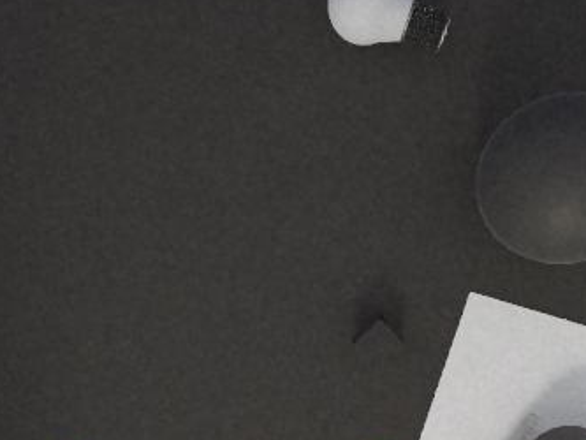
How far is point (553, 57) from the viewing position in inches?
9.53

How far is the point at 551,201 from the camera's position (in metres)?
0.183

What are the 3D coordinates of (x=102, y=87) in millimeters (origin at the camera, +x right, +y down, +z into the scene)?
(-88, -60, 268)

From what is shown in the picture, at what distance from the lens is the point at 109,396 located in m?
0.272

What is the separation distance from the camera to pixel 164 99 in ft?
0.868

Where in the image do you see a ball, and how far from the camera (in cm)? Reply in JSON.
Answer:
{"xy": [567, 178], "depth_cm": 18.0}

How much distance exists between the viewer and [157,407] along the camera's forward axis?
0.881 ft

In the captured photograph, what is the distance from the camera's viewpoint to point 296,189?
0.258 m

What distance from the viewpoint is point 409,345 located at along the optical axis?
25.2 cm

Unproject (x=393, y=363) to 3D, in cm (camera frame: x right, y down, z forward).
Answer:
(5.0, 7.1, 25.3)

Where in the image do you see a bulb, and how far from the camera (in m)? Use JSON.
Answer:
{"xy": [380, 9], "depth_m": 0.224}

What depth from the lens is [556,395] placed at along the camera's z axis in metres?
0.243
